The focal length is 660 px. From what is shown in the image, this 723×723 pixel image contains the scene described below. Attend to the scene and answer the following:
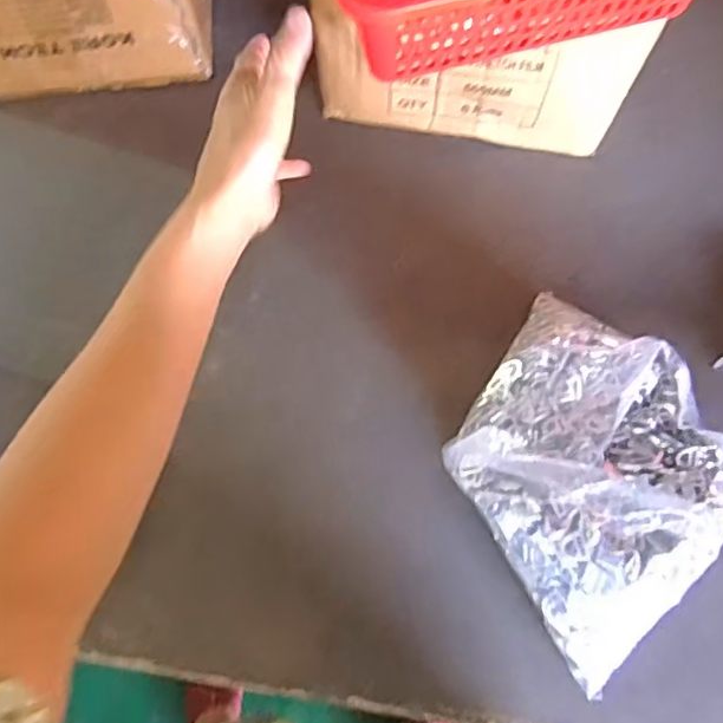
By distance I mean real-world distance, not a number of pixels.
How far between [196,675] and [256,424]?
23.5 centimetres

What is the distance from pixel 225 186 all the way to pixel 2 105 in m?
0.747

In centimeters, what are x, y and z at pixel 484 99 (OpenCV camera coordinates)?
(15.0, -31.8, 76.2)

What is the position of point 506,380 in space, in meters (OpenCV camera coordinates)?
(0.144, 0.015, 0.674)

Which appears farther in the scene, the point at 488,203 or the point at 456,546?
the point at 488,203

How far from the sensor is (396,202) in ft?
2.899

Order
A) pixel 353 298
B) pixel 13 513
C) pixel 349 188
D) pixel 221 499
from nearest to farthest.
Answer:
1. pixel 13 513
2. pixel 221 499
3. pixel 353 298
4. pixel 349 188

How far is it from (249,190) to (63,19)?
1.996 feet

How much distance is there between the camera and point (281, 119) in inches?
13.74

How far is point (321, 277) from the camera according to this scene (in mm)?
808

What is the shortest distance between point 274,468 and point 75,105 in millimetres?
586

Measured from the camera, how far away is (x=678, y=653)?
0.682 metres

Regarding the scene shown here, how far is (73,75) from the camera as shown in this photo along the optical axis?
2.741 feet

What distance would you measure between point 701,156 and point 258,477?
703mm

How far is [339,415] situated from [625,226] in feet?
1.429

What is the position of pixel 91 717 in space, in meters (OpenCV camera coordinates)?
(-0.462, 0.592, 1.254)

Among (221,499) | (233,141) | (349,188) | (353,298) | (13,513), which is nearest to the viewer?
(13,513)

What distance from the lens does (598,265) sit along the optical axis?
80.6cm

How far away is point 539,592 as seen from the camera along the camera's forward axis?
0.631 meters

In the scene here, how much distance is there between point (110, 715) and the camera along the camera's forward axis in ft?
4.155

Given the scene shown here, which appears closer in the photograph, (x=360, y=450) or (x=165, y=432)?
(x=165, y=432)

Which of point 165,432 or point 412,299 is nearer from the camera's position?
point 165,432

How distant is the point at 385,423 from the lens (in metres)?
0.764
